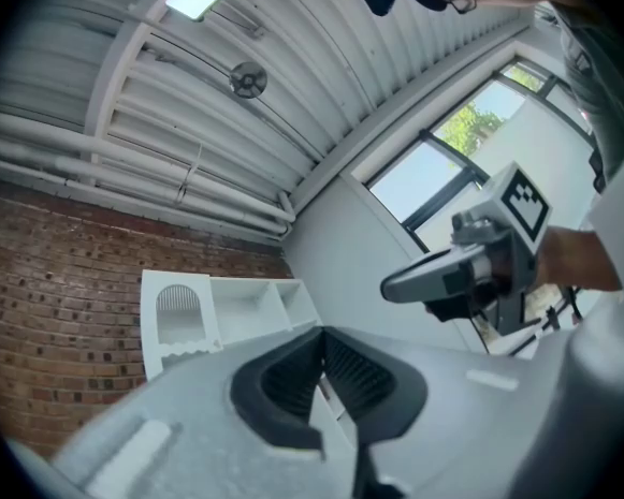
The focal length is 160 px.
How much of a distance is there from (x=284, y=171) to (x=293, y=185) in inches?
8.78

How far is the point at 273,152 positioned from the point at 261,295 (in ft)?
4.017

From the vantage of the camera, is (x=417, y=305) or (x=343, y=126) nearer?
(x=417, y=305)

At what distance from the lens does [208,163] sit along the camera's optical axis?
1156mm

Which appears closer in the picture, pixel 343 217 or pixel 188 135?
pixel 188 135

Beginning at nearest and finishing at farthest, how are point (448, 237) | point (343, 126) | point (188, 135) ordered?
1. point (188, 135)
2. point (448, 237)
3. point (343, 126)

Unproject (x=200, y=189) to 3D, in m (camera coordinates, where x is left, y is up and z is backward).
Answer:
(0.752, 0.403, -0.932)

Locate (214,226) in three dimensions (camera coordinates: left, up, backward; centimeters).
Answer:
(85.1, 19.5, -128.4)

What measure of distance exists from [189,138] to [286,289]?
138.3 cm

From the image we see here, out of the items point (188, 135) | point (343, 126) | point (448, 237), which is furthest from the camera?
point (343, 126)

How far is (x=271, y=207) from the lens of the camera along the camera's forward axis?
4.437ft

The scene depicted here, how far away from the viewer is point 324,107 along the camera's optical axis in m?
1.149

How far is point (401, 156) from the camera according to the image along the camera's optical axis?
1467mm

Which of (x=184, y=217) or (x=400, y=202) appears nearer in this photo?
(x=184, y=217)

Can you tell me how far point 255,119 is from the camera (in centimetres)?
104.6

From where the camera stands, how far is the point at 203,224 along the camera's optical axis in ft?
3.988

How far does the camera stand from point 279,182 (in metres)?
1.632

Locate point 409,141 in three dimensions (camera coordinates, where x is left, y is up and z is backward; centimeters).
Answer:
(-105.6, 118.1, -139.7)

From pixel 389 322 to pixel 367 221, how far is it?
32.93 inches

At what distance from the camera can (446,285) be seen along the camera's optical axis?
12.5cm

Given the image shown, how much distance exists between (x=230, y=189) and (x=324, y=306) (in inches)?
49.45

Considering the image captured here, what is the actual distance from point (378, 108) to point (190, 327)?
2.176 meters

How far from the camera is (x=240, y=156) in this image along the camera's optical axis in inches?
48.53
